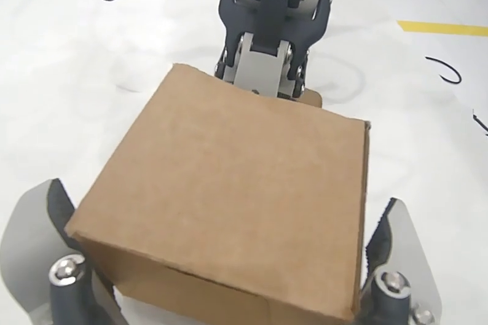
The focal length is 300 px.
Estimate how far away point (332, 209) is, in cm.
9.1
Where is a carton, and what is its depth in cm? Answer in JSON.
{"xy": [229, 203], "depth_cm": 8.7}
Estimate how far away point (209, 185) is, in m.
0.089
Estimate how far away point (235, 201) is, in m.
0.087
